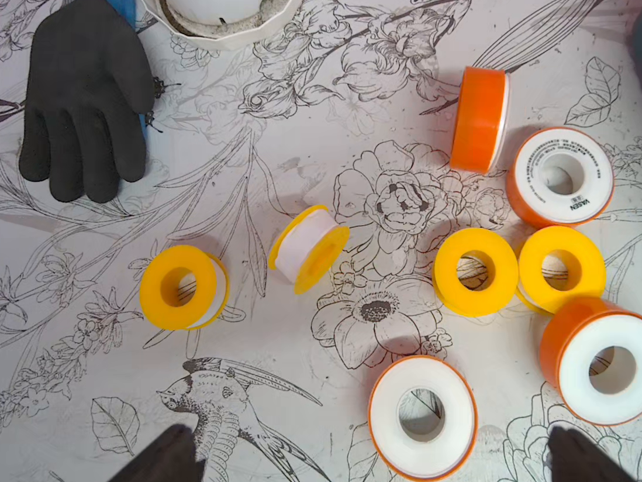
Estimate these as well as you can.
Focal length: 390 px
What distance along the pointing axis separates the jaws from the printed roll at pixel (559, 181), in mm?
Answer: About 230 mm.
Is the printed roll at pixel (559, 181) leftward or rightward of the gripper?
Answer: Easy: right.
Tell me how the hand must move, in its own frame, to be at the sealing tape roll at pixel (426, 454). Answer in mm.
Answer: You'd move 33 mm to the right, 150 mm down and 103 mm forward.
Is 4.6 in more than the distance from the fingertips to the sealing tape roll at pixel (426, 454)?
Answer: Nope
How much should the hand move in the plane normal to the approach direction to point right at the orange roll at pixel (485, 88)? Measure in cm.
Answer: To line the gripper up with the orange roll at pixel (485, 88) in its own frame, it should move 7.5 cm to the right and 4.5 cm up.
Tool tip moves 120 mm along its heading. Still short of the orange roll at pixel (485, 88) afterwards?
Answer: Yep
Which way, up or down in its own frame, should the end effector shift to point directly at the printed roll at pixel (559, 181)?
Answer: In the gripper's own frame, the vertical direction toward the printed roll at pixel (559, 181) is down.
